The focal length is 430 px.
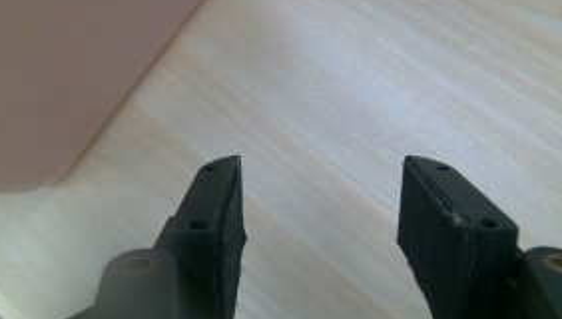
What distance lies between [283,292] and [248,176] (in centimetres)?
4.8

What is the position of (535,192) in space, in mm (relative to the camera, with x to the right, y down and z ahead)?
(96, 12, 162)

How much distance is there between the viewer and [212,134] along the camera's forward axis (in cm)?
17.9

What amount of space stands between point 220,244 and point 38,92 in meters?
0.097

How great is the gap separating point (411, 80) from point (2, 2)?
0.136 meters

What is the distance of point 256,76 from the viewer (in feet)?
0.587

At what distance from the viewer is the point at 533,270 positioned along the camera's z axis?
0.066 metres

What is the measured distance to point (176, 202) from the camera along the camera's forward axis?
17.9 centimetres

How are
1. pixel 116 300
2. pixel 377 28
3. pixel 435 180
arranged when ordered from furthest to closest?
pixel 377 28, pixel 435 180, pixel 116 300

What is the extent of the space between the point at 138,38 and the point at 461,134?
128mm

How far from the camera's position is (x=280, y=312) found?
17.1 centimetres

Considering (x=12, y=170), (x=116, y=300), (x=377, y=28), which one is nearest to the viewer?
(x=116, y=300)

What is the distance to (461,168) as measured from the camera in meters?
0.166

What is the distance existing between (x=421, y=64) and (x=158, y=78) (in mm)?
108

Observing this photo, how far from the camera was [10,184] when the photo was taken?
0.157 metres

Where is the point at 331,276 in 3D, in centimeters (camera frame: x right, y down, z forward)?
(2.0, 4.6, 16.9)

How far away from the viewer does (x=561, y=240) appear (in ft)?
0.522

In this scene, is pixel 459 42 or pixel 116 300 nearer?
pixel 116 300

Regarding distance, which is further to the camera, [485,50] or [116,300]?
[485,50]

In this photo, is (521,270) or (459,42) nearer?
(521,270)

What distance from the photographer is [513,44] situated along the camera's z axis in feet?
0.547

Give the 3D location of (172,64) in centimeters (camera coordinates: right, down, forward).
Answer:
(-4.6, -4.0, 18.4)
